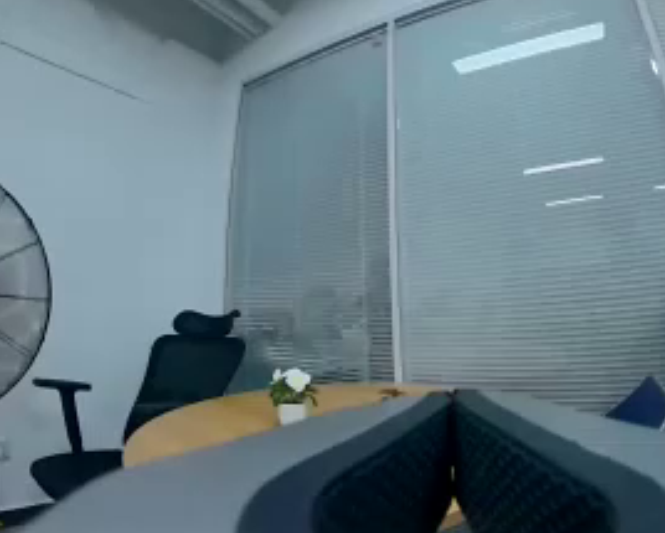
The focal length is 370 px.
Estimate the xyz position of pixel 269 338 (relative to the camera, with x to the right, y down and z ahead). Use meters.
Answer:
(-0.320, 0.359, 1.948)

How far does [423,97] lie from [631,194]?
3.097 feet

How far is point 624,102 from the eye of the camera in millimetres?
943

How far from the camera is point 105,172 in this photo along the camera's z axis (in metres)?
1.87

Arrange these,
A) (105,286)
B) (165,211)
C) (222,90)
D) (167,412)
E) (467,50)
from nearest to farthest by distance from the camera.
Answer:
(167,412)
(467,50)
(105,286)
(165,211)
(222,90)

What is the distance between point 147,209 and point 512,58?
194.1 cm

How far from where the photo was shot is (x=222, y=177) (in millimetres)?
2285

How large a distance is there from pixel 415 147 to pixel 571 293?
0.86 metres

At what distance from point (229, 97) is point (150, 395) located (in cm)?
176.7

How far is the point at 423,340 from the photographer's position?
1.41 m

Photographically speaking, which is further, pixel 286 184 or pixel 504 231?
pixel 286 184

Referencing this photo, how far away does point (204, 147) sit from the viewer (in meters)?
2.30

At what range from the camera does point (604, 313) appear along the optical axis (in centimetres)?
99.5

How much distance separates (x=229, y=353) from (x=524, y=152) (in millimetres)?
1494

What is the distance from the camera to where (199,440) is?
898 mm

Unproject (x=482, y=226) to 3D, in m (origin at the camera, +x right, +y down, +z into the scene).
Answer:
(0.539, -0.139, 1.278)

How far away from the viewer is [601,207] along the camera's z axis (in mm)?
1004

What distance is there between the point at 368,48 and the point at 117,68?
1.41 metres

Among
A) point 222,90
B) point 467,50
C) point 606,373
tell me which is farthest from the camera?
point 222,90

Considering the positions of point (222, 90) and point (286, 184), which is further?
point (222, 90)

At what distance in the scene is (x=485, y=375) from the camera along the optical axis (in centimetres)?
125.0

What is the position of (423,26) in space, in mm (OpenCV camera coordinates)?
(367, -1122, 1491)

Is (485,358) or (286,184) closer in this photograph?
(485,358)
